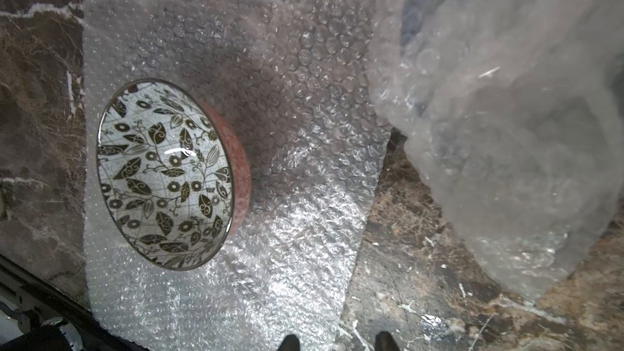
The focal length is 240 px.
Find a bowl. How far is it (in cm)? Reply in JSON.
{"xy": [171, 161], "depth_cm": 20.8}
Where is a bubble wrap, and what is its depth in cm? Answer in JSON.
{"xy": [265, 56], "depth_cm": 18.7}
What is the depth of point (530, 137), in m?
0.093
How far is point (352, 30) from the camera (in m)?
0.167
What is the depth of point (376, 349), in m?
0.092
